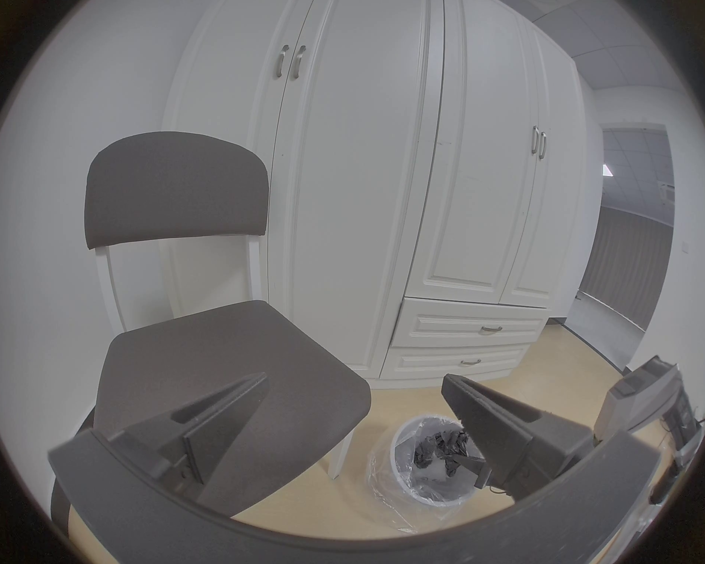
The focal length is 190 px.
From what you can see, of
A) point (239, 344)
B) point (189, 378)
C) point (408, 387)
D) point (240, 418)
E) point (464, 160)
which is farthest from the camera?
point (408, 387)

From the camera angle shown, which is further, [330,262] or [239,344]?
[330,262]

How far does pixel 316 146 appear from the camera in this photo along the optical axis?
1.312 feet

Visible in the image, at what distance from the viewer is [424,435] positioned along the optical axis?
0.380m

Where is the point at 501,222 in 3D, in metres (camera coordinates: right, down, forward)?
(0.471, -0.188, 0.499)

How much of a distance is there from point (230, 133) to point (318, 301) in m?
0.518

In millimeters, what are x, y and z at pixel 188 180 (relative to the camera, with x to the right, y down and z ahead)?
(-306, -190, 265)

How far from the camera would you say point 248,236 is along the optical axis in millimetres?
415

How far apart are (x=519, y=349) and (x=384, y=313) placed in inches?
30.90

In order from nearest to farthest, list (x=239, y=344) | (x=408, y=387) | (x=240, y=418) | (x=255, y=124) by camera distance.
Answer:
1. (x=240, y=418)
2. (x=239, y=344)
3. (x=255, y=124)
4. (x=408, y=387)

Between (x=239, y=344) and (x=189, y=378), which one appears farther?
(x=239, y=344)

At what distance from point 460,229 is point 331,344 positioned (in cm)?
53.8

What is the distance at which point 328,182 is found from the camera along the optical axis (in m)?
0.436

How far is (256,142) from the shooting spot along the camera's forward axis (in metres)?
0.381

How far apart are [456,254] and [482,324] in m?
0.311

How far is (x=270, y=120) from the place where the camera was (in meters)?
0.362

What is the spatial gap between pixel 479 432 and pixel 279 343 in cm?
32.2

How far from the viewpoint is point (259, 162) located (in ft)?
1.195

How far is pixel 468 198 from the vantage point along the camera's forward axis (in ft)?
1.532

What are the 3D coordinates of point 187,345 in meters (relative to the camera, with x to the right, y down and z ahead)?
(-0.280, 0.108, 0.253)

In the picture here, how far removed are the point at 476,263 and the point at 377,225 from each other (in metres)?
0.347

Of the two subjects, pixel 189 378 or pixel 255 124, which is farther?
pixel 255 124

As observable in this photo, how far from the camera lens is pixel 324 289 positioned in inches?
21.36
